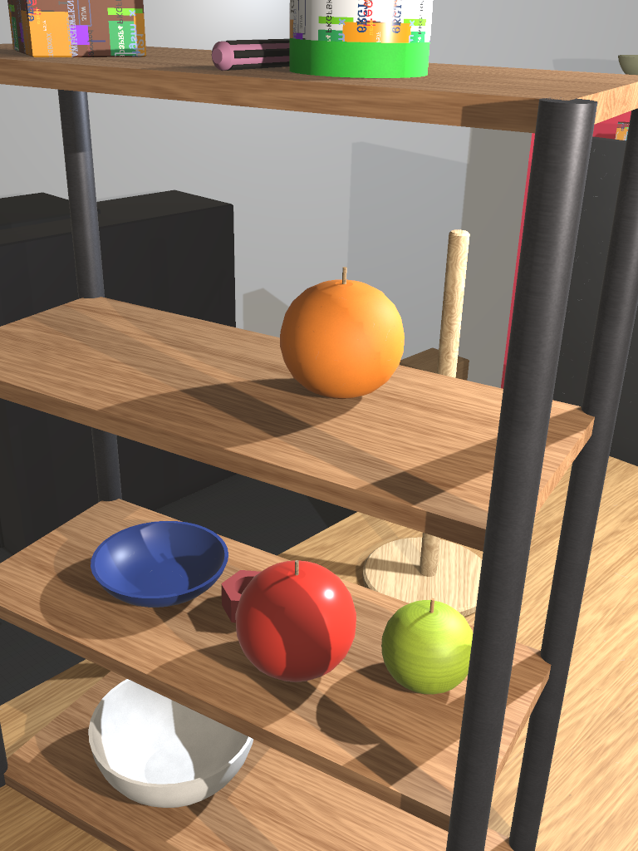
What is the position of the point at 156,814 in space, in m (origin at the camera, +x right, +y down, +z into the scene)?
(-0.134, 0.321, 0.728)

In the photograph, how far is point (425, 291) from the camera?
10.176 ft

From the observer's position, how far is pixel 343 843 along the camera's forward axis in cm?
70.7

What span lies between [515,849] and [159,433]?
460mm

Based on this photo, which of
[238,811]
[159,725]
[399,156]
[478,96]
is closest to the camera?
[478,96]

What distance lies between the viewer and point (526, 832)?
0.690 m

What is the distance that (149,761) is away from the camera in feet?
2.535

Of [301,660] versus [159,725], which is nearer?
[301,660]

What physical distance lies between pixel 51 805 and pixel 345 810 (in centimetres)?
24.7

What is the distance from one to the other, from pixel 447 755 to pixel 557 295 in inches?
12.54

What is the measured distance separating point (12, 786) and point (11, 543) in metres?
1.616

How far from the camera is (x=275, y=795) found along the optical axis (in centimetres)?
74.8

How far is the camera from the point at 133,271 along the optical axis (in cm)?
219.3

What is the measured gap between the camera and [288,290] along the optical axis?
3004 mm

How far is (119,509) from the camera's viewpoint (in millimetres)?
792

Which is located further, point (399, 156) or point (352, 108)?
point (399, 156)

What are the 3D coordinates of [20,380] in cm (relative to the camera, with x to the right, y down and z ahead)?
(-19.2, -2.9, 56.5)

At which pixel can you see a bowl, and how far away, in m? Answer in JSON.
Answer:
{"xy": [162, 748], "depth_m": 0.787}
